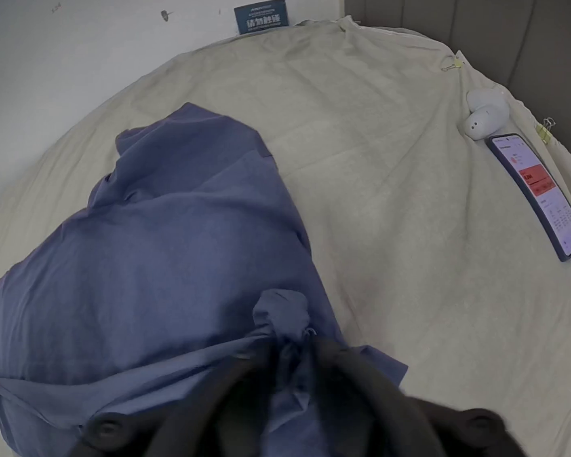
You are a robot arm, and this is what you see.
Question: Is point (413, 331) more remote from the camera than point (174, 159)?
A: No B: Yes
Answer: A

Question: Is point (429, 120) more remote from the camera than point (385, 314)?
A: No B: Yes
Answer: B

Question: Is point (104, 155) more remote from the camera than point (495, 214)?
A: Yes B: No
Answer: A

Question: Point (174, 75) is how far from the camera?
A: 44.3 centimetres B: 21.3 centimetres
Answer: A

